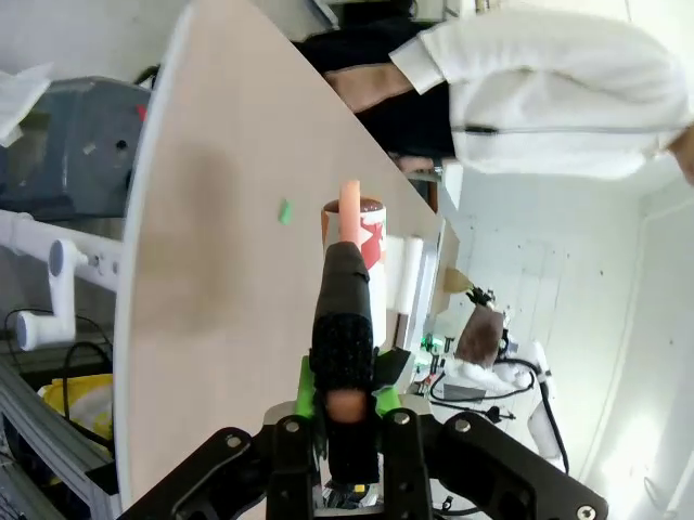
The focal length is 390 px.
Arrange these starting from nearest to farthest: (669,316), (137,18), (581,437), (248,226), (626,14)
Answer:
(248,226) < (137,18) < (626,14) < (669,316) < (581,437)

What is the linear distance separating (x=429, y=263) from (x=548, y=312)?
3.133 meters

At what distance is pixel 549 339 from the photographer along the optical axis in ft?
12.251

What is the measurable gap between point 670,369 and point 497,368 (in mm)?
2243

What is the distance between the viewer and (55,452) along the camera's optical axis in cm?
40.1

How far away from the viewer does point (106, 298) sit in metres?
0.963

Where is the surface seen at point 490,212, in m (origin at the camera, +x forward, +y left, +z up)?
(3.947, -1.452, 0.711)

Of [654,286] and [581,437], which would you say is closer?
[654,286]

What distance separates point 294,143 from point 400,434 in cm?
32.0

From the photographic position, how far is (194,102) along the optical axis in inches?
9.08

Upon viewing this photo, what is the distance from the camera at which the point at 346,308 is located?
0.130 m

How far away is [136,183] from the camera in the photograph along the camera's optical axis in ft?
0.702

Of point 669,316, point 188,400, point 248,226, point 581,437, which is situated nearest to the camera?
point 188,400

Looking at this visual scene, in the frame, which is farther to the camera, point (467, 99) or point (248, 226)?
point (467, 99)

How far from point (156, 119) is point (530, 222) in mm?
4147

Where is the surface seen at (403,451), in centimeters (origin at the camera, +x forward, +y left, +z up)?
(9.7, -1.3, -4.6)

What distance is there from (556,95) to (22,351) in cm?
126.5

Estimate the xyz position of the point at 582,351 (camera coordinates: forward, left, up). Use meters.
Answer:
(3.608, -2.416, -0.759)

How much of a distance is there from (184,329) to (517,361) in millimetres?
1169

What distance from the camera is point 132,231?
0.708ft

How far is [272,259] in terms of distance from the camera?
367 millimetres

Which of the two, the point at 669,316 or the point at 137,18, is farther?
the point at 669,316

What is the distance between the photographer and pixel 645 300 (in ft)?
10.036
